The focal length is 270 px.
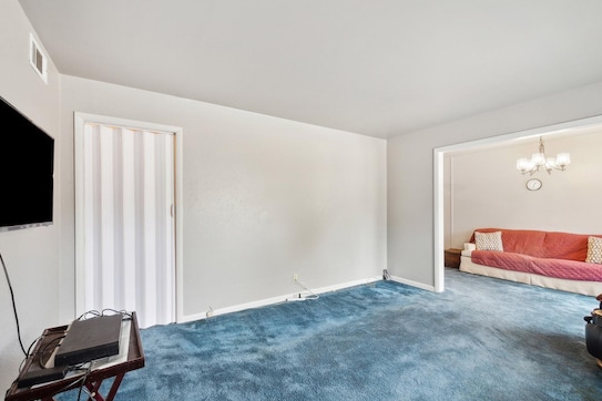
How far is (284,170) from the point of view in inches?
143

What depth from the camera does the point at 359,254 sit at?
439 cm

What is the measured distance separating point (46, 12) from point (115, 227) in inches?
69.5

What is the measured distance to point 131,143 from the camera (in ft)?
8.96

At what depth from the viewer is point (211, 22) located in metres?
1.76

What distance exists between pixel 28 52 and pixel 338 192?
3.50 m

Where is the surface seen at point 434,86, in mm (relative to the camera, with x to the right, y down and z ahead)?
(1314, -1117, 2749)

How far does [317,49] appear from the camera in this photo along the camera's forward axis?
6.76 feet

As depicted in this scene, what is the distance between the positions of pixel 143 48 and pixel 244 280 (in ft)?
8.18

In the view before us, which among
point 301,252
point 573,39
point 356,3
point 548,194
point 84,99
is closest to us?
point 356,3

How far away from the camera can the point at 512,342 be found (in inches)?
98.9

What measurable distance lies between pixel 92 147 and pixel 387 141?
166 inches

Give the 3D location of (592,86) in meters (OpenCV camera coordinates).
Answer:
(2.83, -1.09, 2.74)

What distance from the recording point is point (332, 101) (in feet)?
10.1

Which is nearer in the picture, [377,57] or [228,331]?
[377,57]

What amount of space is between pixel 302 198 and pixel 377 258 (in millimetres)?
1852

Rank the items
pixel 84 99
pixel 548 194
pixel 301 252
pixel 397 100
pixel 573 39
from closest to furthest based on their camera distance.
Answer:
pixel 573 39 < pixel 84 99 < pixel 397 100 < pixel 301 252 < pixel 548 194

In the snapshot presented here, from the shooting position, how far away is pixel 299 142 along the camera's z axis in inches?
149

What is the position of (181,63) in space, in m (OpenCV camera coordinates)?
(-0.98, -1.11, 2.22)

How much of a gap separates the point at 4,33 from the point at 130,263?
2.02 metres

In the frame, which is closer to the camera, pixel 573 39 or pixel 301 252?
pixel 573 39

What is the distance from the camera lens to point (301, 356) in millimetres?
2221

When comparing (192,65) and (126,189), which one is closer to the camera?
(192,65)
